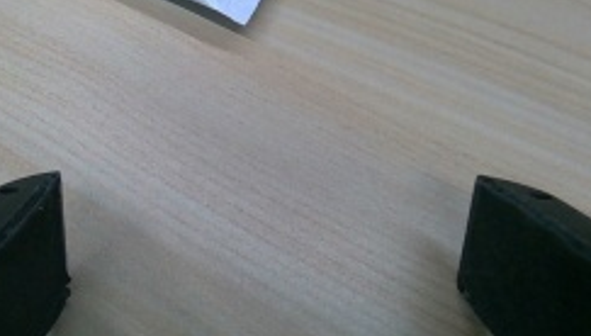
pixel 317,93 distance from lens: 13.0 centimeters
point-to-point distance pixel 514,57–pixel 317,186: 6.5 centimeters
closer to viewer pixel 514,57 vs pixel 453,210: Pixel 453,210
